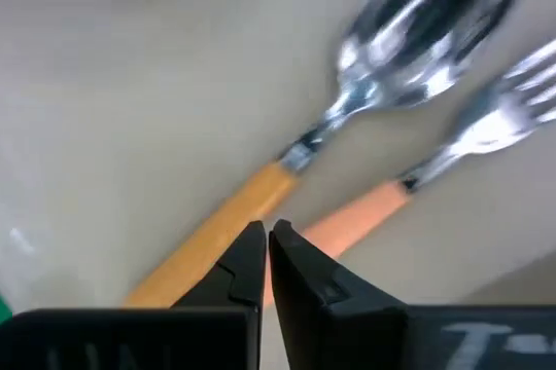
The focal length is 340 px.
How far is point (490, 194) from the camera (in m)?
0.131
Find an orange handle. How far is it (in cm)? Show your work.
Location: (342, 229)
Endpoints: (348, 203), (367, 232)
Span in pixels = √((367 - 348)² + (232 - 203)²) = 35 px
True span ≈ 1.4 cm
Depth = focal length · true span / span in pixels = 340 · 1.4 / 35 = 13.6 cm
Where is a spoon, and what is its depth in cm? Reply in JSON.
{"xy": [413, 40], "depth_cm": 12.7}
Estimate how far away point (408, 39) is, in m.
0.127
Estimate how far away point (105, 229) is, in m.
0.155
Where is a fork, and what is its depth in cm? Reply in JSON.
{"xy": [523, 101], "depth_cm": 12.5}
